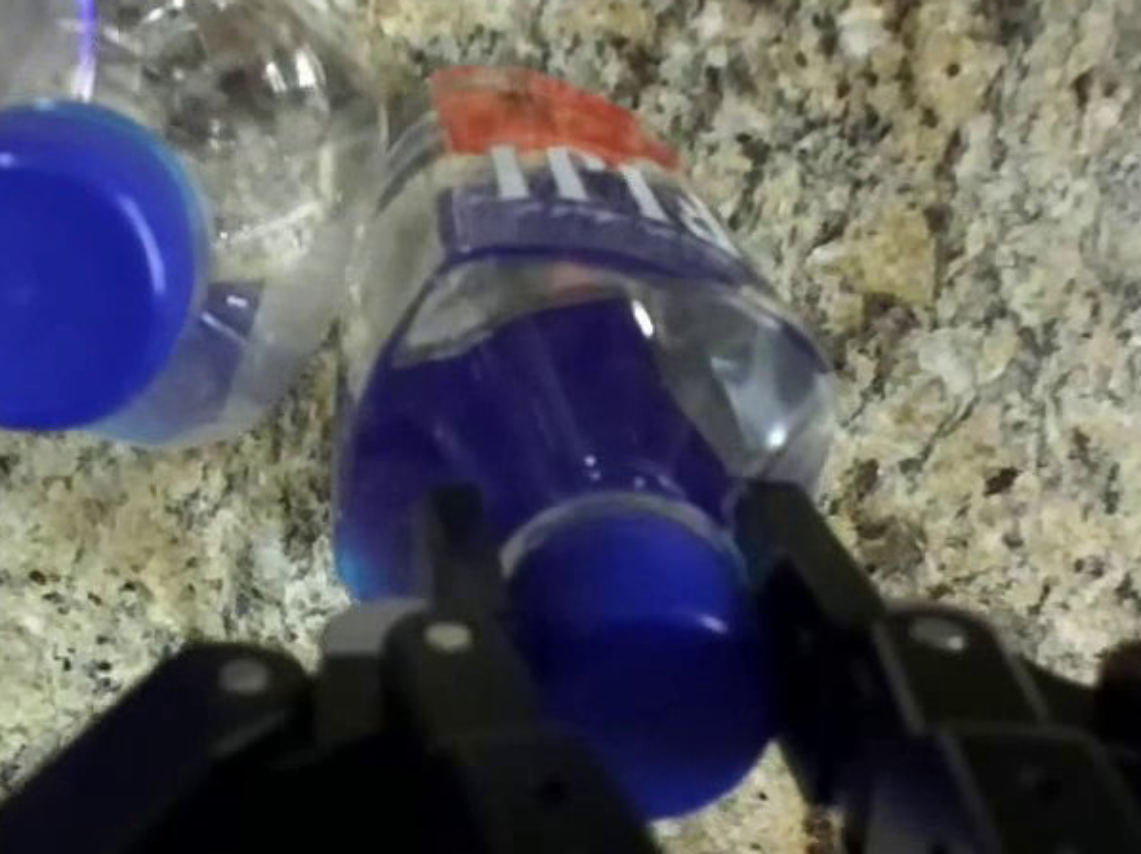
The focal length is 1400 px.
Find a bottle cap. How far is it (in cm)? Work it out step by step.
Location: (636, 630)
Edges: (598, 515), (695, 808)
Span in pixels = sqrt((695 - 598)^2 + (808 - 515)^2) = 309 px
True span: about 3.3 cm
Depth = focal length * true span / span in pixels = 1400 * 3.3 / 309 = 15.0 cm
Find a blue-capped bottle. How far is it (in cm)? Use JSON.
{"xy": [584, 376], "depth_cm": 17.2}
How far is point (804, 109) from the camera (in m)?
0.30
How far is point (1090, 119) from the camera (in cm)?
30.3
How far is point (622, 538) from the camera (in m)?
0.15
